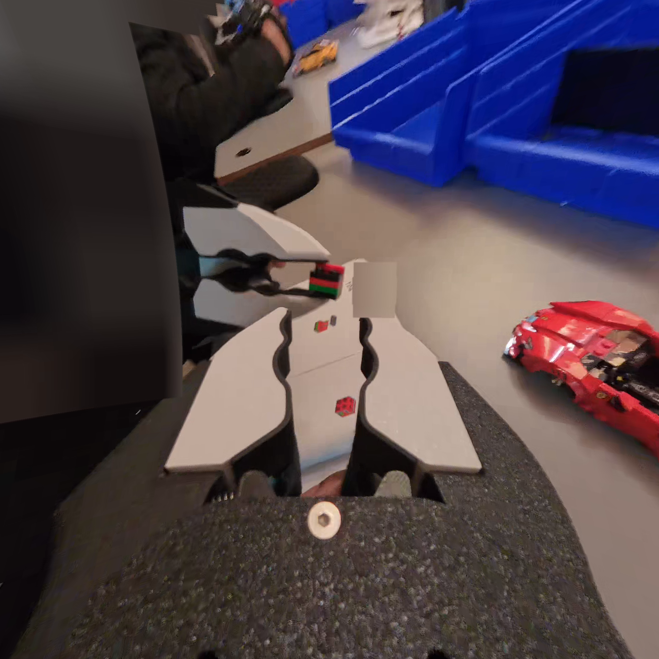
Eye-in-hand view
The spot at <485, 296> lies at roughly 24.9cm from the camera.
From the spot at <381, 351> to the spot at <535, 344> it is 15.4cm.
Between the spot at <381, 351> and the spot at <499, 147>, the lens is nearest to the spot at <381, 351>.
In terms of distance to the camera, between the spot at <484, 72> and the spot at <535, 344> the larger belongs to the spot at <484, 72>.
The spot at <499, 147> lies at a distance from the spot at <629, 355> of about 22.2cm.
The spot at <71, 424> lies at roughly 18.6cm from the camera.
The z-distance from the camera to the spot at <629, 355> is 17.2cm.
